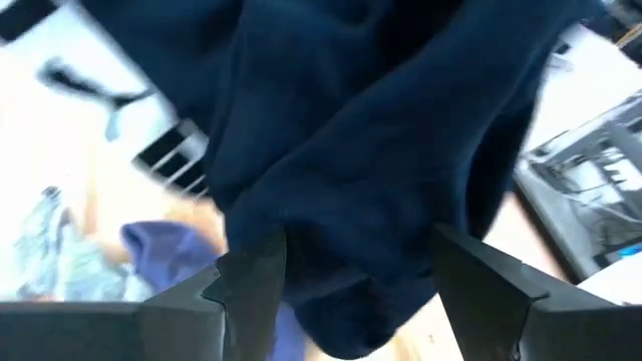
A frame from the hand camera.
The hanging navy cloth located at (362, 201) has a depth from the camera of 9.7 centimeters.
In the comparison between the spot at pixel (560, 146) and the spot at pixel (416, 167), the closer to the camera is the spot at pixel (416, 167).
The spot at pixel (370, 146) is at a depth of 8.9 centimeters.
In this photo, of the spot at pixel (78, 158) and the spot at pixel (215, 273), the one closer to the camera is the spot at pixel (215, 273).
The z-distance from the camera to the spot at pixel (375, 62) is 9.2 centimeters.
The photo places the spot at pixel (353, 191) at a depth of 9.6 centimeters.
